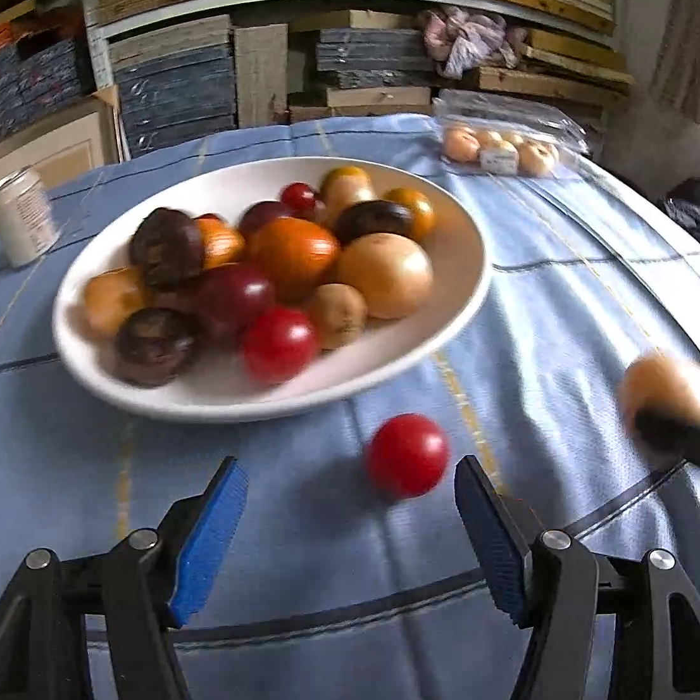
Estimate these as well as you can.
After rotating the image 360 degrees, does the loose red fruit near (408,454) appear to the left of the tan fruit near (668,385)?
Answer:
yes
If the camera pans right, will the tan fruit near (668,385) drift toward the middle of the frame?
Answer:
yes
